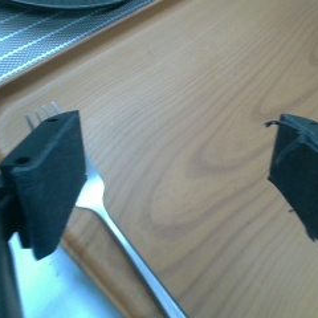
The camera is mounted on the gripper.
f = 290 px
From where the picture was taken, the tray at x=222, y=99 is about 22 cm away.
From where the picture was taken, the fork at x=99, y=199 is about 17 cm away.
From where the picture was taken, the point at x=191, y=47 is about 23 cm away.
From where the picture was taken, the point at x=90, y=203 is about 17 cm away.
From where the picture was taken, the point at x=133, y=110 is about 20 cm away.
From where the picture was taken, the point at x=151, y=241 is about 17 cm away.
